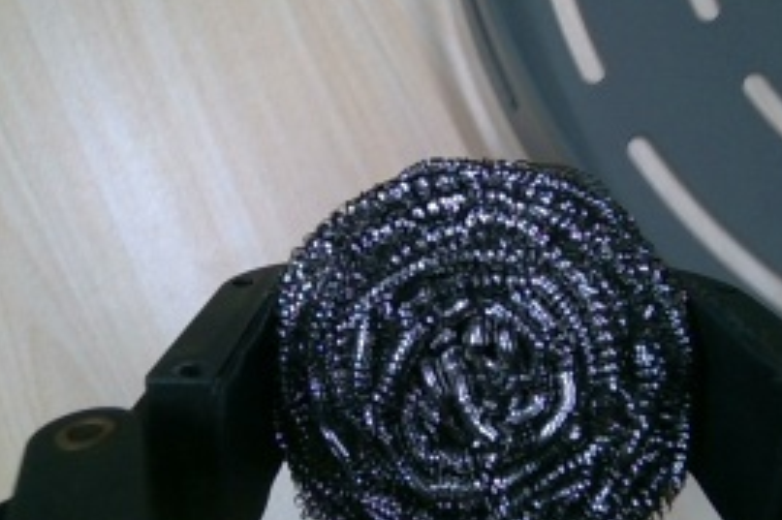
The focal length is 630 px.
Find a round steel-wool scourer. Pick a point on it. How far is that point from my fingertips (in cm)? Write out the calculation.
Where the fingertips would meet: at (461, 298), depth ≈ 11.2 cm
Round steel-wool scourer: at (484, 419), depth ≈ 7.4 cm
Forward = object depth − fingertip depth = 7.4 − 11.2 = -3.8 cm
Right of the fingertips ≈ 0.0 cm
Down from the fingertips ≈ 1.2 cm
Distance = √(forward² + right² + down²) = √((-3.8)² + 0.0² + 1.2²) = 4.0 cm
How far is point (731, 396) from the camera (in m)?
0.076
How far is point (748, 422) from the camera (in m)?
0.073
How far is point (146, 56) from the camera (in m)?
0.208
